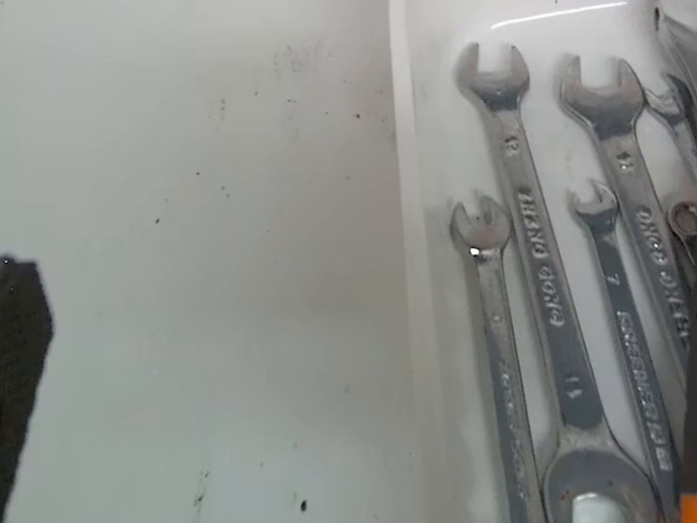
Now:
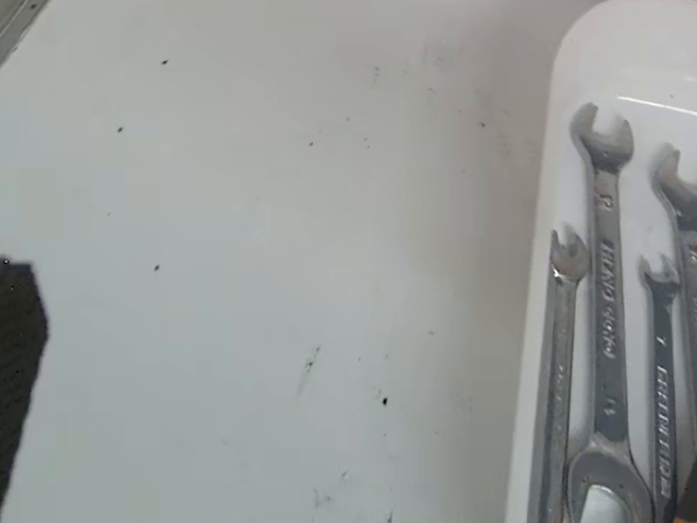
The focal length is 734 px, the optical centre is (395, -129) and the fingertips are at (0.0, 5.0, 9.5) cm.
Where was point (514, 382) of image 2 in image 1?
[445, 411]
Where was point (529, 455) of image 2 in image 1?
[489, 494]
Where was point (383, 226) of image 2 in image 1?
[260, 284]
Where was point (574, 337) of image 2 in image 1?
[512, 321]
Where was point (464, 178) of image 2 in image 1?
[345, 186]
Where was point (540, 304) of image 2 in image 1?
[441, 304]
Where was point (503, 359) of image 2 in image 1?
[436, 385]
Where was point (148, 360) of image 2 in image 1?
out of view
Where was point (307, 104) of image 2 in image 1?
[144, 177]
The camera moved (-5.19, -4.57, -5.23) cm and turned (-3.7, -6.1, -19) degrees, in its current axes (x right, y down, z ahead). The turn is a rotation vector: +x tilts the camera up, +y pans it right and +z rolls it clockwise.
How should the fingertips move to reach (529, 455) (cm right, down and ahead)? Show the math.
Match in image 1: (489, 494)
Lens distortion: small
Without the rotation = (489, 494) rotated by (3.7, 6.1, 19) degrees = (369, 429)
Shift in x = 369 − 529 = -160 px
Pixels from centre = 369 − 395 = -26 px
Depth = (focal length × move right − pixels from centre × move ahead) / shift = (734 × (-5.19) − (-26) × (-5.23)) / (-160) = (-3809.46 − 135.98) / (-160) = -3945.44 / (-160) = 24.7 cm
Right of the camera ≈ 4.5 cm
Down from the camera ≈ 18.4 cm
From the fingertips = (right, down, depth) − fingertips = (4.5, 18.4, 24.7) − (0.0, 5.0, 9.5) = (4.5, 13.4, 15.2) cm
Between the fingers? no
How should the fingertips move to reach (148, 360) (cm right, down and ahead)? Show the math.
Match in image 1: out of view, so can't triangulate
Depth by eye ≈ 28.5 cm
Right of the camera ≈ -9.6 cm
Down from the camera ≈ 17.8 cm
From the fingertips = (right, down, depth) − fingertips = (-9.6, 17.8, 28.5) − (0.0, 5.0, 9.5) = (-9.6, 12.8, 19.0) cm
Between the fingers? no
